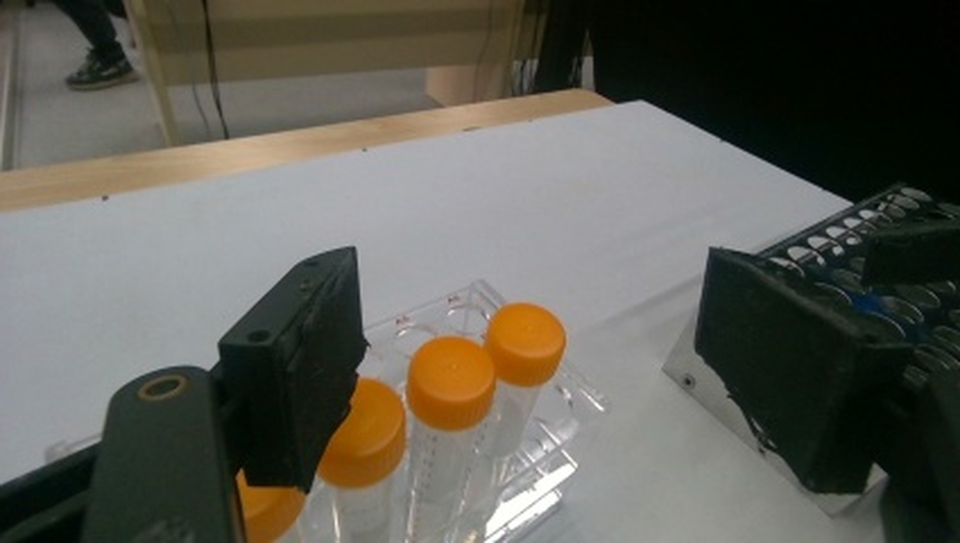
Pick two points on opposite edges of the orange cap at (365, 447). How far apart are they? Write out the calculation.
Real size: about 2.0 cm
Opposite edges: (347, 486), (393, 393)
Size in the image = sqrt((393 - 347)^2 + (486 - 393)^2) = 104 px
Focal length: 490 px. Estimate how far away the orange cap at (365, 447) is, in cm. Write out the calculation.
Depth = focal length * real size / size in the image = 490 * 2.0 / 104 = 9.4 cm
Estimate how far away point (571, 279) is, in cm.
34.2
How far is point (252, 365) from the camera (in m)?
0.06
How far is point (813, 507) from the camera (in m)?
0.23
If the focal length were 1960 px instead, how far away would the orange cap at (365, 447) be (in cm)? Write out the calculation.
Depth = focal length * real size / size in the image = 1960 * 2.0 / 104 = 37.7 cm
